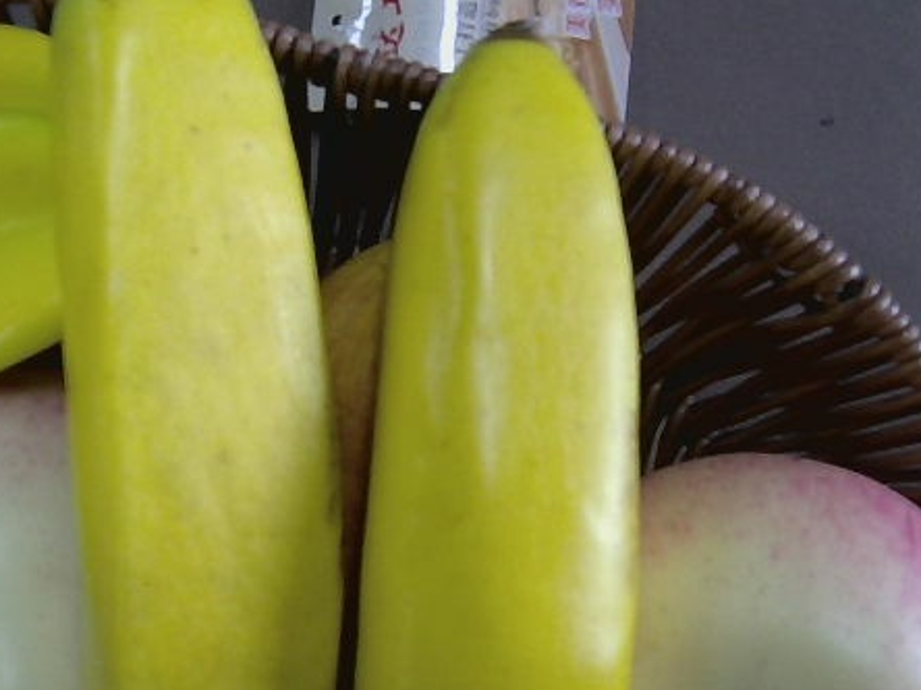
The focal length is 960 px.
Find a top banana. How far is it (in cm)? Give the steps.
Location: (198, 371)
Endpoints: (70, 379), (327, 382)
Size in pixels = sqrt((327 - 70)^2 + (382 - 379)^2) = 257 px
Real size: about 3.4 cm
Distance = focal length * real size / size in pixels = 960 * 3.4 / 257 = 12.7 cm
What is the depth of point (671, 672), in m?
0.145
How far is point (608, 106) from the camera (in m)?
0.216
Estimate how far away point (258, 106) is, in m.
0.132
